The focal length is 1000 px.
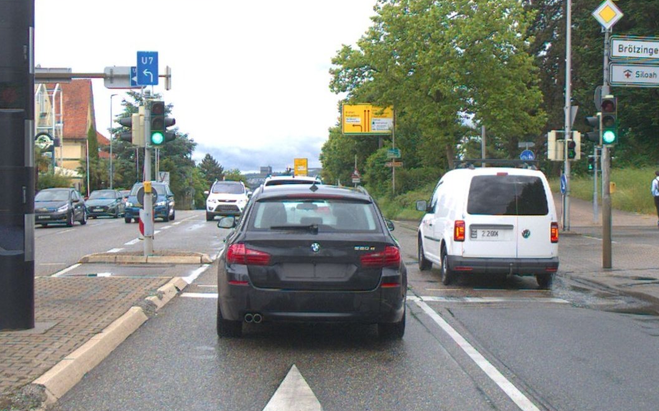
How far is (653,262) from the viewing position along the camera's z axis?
19100mm

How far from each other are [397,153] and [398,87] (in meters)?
3.68

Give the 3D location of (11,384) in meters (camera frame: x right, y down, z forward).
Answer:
(-2.15, 1.16, 6.81)

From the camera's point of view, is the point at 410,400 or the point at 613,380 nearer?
the point at 410,400

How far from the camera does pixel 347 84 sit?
183ft

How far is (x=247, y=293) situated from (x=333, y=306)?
0.76 metres

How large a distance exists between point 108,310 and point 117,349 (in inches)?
78.4

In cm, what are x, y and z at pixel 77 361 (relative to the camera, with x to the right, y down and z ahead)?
(-196, 115, 781)

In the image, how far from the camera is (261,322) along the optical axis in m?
9.00

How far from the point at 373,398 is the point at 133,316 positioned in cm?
390

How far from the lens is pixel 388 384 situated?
7.81 metres

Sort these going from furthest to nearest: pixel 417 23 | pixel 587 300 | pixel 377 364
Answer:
1. pixel 417 23
2. pixel 587 300
3. pixel 377 364

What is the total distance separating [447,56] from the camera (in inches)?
1948

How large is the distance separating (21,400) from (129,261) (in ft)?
41.4

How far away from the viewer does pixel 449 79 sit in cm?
5001

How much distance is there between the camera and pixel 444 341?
979cm

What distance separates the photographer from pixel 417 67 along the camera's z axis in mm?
55512

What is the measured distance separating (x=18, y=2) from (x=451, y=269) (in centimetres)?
835

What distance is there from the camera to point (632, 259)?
19467mm

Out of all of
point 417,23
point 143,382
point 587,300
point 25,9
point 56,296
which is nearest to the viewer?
point 143,382

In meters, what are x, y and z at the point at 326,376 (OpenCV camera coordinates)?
(-0.02, 1.29, 8.00)

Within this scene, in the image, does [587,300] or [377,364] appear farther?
[587,300]
